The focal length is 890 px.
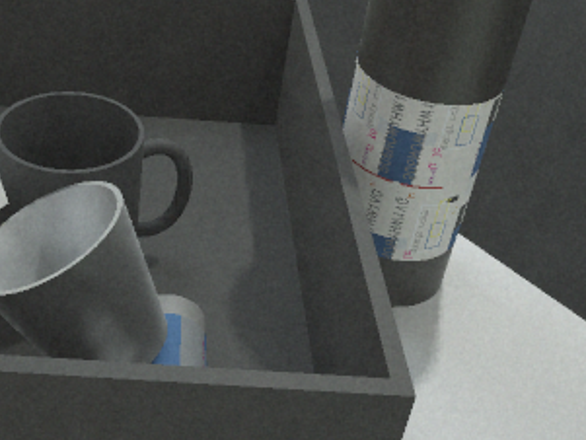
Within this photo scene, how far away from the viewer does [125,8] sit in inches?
26.67

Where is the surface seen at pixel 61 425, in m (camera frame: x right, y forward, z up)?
(-0.098, 0.380, -0.087)

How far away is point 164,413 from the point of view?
0.380 metres

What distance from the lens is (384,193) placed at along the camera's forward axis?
0.555m

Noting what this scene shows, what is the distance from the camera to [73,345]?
1.435ft

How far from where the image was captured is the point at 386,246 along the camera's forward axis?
0.577 m

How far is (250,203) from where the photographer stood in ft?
2.190

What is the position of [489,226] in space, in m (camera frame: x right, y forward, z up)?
(0.210, 1.010, -0.006)

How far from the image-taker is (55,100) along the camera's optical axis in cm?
54.4

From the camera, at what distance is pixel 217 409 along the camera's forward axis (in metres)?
0.381

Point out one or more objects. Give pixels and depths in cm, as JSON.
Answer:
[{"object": "cup", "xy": [84, 293], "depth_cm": 42.1}, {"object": "bottle", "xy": [442, 43], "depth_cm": 49.1}]
